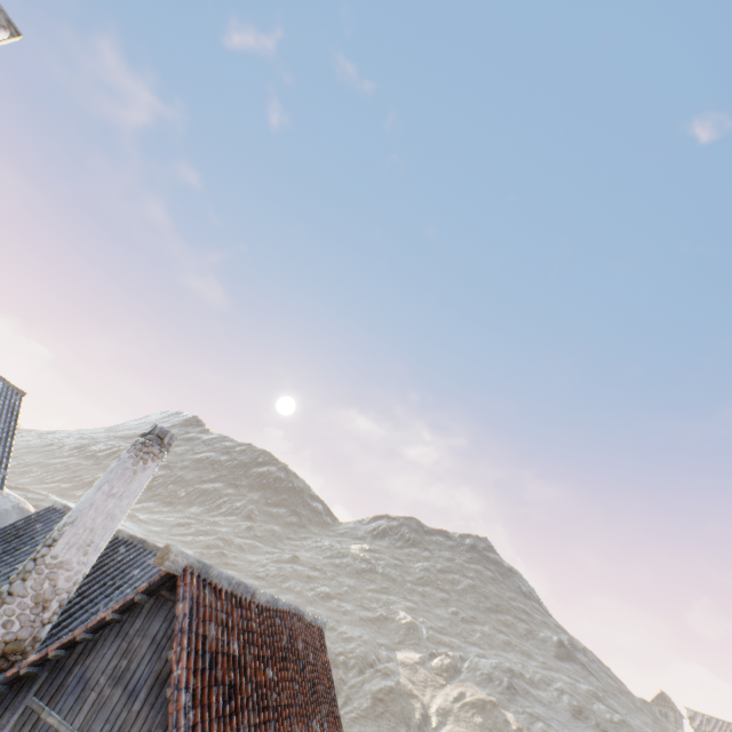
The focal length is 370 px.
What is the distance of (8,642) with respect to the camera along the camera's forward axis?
5.83 m

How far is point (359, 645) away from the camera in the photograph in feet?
149

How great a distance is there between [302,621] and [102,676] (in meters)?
5.65

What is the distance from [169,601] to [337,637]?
4992cm

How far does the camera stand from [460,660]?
50719 millimetres

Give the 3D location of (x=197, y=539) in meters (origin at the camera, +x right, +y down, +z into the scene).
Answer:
(-30.16, 30.98, 65.44)

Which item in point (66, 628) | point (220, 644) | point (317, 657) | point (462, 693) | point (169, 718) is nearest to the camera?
point (169, 718)

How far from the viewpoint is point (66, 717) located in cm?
517

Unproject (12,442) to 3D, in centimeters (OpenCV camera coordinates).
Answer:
(-1212, 260, 1253)

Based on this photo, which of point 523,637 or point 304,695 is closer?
point 304,695

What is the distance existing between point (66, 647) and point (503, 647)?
249 ft

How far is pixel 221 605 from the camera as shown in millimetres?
6594

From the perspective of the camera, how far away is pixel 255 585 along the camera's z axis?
55.1 m

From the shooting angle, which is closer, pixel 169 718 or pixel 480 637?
pixel 169 718

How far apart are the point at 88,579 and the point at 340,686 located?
129 ft

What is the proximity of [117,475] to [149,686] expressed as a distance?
3.80 m

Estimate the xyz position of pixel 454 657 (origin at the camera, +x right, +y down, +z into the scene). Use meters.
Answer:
(12.05, 39.57, 49.75)

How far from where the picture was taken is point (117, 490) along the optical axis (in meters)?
7.33

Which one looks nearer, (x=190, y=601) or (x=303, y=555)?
(x=190, y=601)

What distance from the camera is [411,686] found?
39906 millimetres

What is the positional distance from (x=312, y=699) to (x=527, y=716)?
4860 cm

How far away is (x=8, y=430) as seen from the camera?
12.7 m

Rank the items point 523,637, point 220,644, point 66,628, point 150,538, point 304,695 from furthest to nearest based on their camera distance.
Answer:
1. point 523,637
2. point 150,538
3. point 304,695
4. point 66,628
5. point 220,644
